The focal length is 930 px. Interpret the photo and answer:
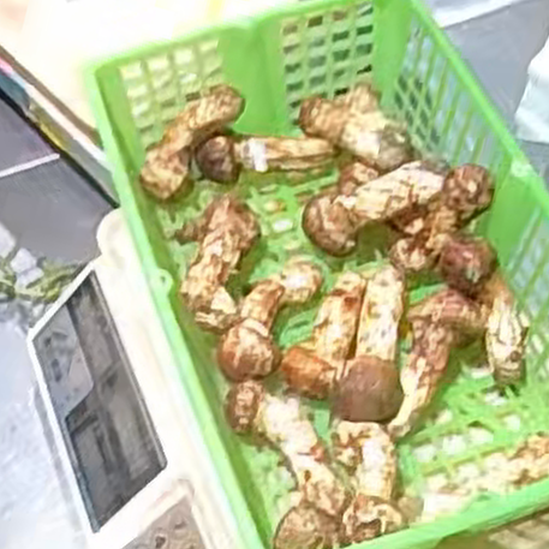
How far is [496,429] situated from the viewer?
541 millimetres

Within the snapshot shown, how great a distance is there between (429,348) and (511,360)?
5.1cm

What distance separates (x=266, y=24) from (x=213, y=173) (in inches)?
3.96

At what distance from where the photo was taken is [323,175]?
63.9cm

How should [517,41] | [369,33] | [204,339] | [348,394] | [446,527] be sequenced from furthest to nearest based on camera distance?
[517,41]
[369,33]
[204,339]
[348,394]
[446,527]

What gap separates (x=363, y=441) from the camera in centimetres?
49.6

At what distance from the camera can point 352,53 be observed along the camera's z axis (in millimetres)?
635

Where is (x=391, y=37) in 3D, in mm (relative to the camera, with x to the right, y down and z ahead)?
(78, -157, 628)

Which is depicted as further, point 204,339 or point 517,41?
point 517,41

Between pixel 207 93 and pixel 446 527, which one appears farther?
pixel 207 93

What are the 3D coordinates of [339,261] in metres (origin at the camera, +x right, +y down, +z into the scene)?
(0.042, -0.008, 0.602)

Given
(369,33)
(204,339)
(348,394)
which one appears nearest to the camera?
(348,394)

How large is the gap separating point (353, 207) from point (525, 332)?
0.426ft

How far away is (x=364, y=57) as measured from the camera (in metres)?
0.637

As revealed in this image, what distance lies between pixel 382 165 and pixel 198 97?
0.125 m

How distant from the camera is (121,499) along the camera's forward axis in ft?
1.915

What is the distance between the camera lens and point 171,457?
562 mm

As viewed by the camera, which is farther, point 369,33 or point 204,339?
point 369,33

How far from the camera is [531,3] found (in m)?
1.005

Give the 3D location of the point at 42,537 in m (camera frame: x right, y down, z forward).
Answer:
(-0.160, 0.181, 0.633)

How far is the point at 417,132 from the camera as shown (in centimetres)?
64.4

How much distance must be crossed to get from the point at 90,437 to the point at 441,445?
0.239 m

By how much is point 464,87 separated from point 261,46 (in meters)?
0.133
